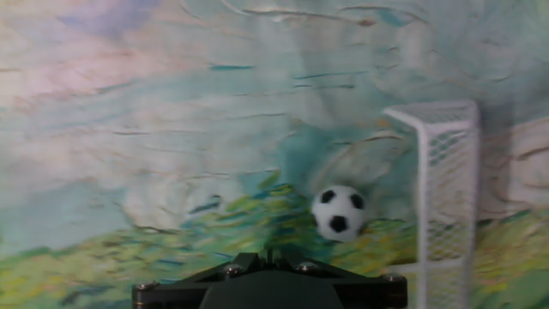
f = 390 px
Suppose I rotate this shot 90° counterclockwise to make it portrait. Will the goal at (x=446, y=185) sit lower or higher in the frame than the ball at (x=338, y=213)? higher
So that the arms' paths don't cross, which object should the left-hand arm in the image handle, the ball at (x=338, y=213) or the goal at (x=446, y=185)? the ball
